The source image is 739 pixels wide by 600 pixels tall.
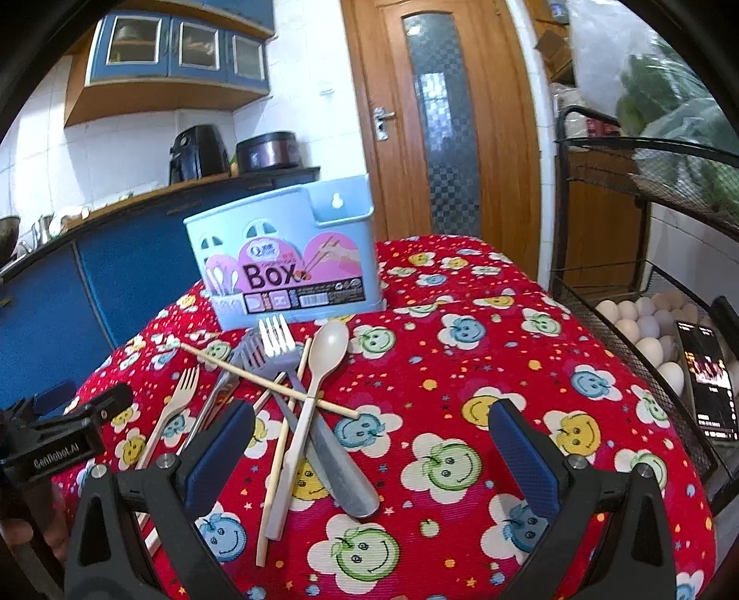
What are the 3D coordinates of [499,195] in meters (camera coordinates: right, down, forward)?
(0.623, -0.608, 1.174)

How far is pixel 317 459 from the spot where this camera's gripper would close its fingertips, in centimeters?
4.9

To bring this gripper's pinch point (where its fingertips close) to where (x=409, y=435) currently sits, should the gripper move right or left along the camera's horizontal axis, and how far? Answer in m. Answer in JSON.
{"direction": "right", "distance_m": 0.020}

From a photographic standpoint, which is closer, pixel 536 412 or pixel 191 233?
pixel 536 412

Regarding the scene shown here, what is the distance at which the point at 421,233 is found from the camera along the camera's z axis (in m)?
1.399

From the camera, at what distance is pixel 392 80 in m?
1.007

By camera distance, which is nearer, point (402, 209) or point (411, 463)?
point (411, 463)

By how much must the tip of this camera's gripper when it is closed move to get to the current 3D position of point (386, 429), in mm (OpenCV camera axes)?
(8, 25, 22)

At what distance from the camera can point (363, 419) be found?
163 mm

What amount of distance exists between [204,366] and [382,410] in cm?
17.3

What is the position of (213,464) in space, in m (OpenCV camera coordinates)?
(-0.049, 0.044, 0.069)

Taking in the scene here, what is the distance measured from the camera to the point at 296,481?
0.424 ft

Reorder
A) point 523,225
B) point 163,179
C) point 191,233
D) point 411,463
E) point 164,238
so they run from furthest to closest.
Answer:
1. point 523,225
2. point 163,179
3. point 164,238
4. point 191,233
5. point 411,463

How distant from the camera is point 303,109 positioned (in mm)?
1184

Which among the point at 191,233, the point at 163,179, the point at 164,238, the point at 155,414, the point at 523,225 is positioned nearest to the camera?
the point at 155,414

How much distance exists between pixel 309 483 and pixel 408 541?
0.060 metres

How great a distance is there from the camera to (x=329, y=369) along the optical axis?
7.45 inches

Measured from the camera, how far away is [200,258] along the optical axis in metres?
0.252

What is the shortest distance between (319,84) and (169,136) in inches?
32.13

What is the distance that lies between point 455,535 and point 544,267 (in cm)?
149.2

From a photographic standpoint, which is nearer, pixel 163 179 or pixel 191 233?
pixel 191 233

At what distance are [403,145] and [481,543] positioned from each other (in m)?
1.454

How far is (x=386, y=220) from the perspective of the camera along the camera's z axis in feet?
4.614

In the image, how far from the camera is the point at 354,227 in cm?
23.1

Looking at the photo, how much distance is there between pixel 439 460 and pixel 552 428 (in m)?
0.065

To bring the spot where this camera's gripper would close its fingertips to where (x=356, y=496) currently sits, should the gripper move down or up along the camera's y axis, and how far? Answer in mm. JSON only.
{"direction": "down", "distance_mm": 45}

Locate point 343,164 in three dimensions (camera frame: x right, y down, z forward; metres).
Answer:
(-0.140, -0.812, 1.311)
